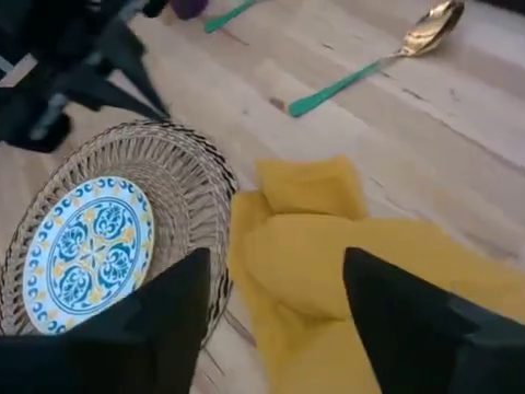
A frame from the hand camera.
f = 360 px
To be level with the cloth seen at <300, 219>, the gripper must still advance 0.23 metres.
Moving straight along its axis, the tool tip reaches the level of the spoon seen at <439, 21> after 0.31 metres.
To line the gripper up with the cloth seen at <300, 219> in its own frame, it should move 0.05 metres to the right and 0.09 metres down.
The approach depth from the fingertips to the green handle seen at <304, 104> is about 0.34 metres.
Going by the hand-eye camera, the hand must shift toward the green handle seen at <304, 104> up.
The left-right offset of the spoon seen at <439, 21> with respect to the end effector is 0.19 metres to the right.
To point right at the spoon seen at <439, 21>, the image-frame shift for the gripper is up.
